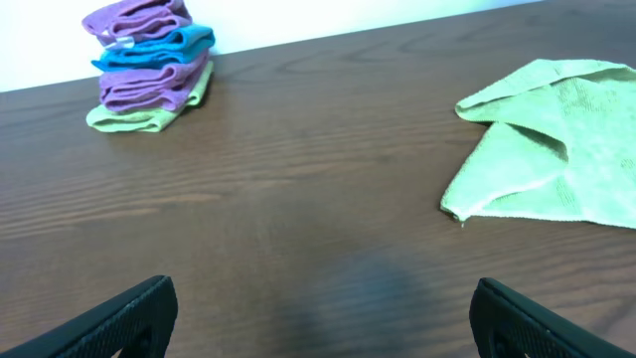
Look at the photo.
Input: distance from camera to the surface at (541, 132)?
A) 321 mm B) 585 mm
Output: A) 321 mm
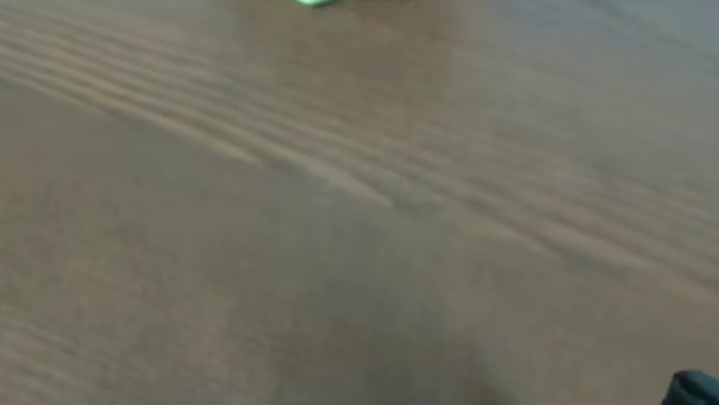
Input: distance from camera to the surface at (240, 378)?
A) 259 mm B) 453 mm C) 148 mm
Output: A) 259 mm
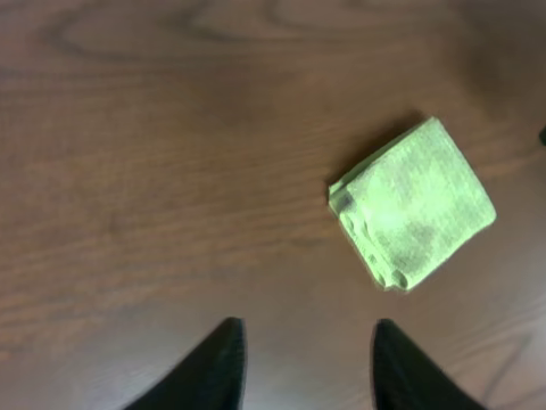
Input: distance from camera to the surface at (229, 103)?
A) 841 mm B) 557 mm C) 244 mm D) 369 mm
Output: D) 369 mm
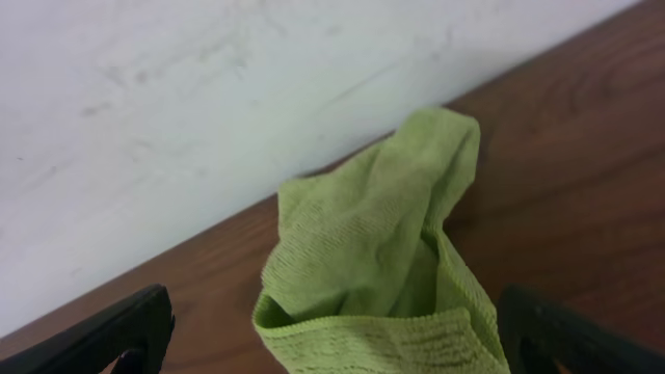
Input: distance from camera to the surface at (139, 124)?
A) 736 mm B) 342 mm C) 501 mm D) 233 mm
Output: D) 233 mm
